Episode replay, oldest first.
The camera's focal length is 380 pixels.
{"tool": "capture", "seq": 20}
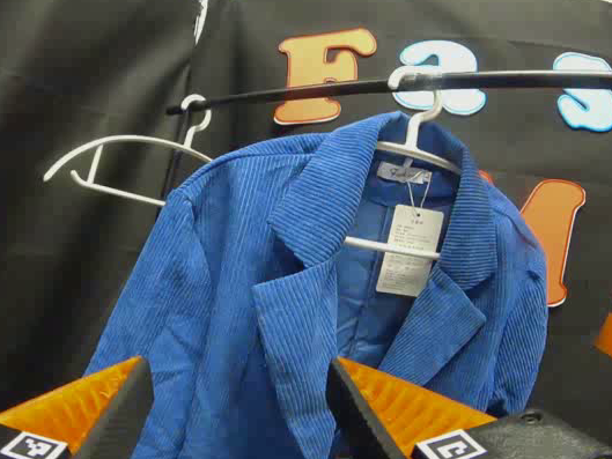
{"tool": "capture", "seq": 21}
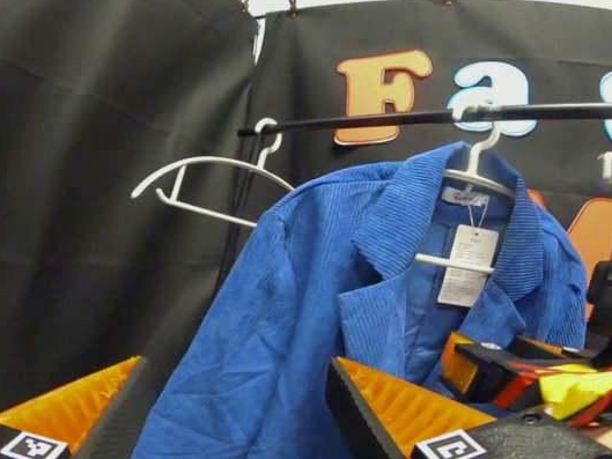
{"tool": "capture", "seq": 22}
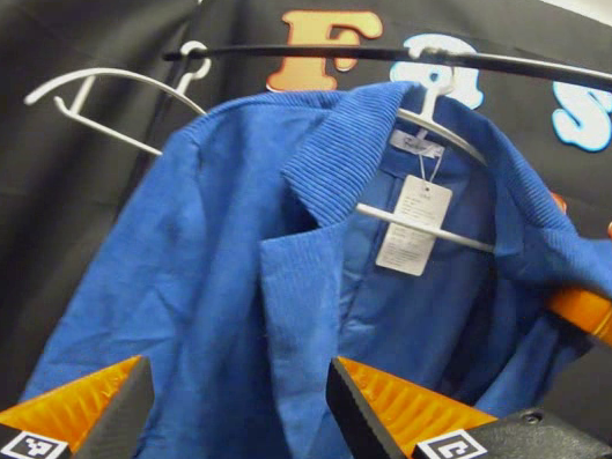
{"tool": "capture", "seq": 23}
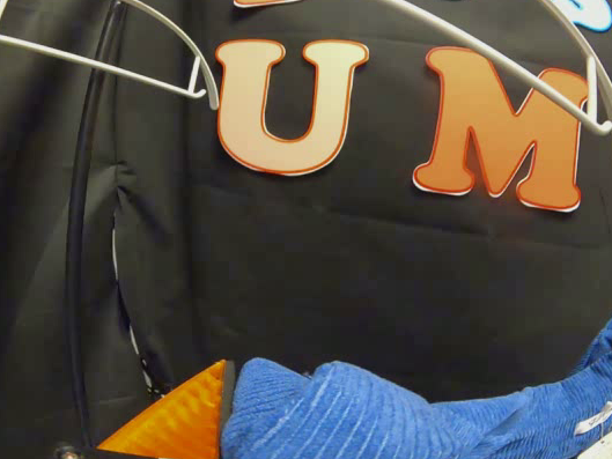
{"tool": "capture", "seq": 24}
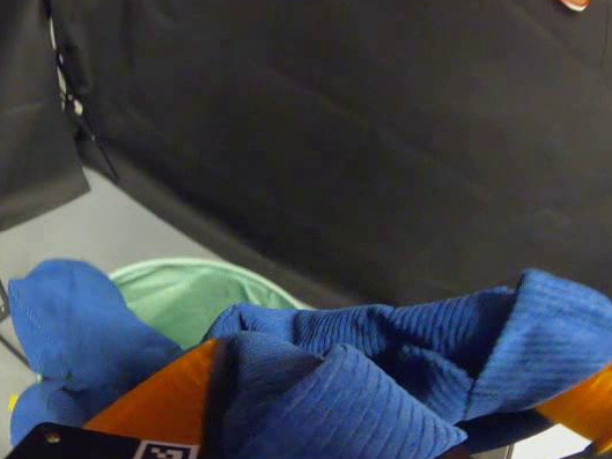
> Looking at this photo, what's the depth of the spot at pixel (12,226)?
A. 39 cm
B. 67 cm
B
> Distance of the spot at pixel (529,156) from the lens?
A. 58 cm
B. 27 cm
A
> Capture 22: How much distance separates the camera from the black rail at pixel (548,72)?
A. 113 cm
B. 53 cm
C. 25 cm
C
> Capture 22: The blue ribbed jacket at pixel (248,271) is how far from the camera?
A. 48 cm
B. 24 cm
B
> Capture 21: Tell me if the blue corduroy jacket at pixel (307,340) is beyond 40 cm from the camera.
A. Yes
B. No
B
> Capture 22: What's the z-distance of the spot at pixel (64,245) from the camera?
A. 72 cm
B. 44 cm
A
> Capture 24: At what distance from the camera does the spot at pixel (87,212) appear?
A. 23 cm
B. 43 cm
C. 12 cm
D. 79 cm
D
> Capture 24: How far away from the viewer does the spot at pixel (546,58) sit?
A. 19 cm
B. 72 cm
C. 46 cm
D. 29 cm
C
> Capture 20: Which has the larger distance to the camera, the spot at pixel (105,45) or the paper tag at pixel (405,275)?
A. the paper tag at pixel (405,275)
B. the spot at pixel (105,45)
B
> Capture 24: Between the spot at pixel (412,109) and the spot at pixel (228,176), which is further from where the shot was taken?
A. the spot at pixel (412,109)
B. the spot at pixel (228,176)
B
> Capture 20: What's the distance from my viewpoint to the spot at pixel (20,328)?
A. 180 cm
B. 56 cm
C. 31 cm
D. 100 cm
B
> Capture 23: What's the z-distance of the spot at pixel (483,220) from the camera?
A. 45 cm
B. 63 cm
B
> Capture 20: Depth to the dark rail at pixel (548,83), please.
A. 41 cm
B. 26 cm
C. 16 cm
B
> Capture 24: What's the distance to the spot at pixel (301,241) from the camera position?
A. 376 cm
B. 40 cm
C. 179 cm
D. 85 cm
D
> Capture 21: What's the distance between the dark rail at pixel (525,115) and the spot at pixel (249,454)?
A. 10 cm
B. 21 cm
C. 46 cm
C
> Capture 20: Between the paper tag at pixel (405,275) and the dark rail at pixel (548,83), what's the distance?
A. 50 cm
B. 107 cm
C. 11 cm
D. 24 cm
D
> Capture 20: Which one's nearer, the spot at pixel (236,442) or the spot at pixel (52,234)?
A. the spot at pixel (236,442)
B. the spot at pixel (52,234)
A
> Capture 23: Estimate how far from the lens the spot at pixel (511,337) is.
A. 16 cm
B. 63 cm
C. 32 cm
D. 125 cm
B
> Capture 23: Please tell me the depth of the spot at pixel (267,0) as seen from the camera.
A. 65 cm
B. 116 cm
A
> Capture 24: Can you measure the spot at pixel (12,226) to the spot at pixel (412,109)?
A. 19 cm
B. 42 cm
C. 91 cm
C
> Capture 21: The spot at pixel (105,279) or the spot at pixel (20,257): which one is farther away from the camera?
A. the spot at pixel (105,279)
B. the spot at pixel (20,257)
A
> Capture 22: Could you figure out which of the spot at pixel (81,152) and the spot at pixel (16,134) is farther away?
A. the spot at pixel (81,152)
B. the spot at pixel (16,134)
A
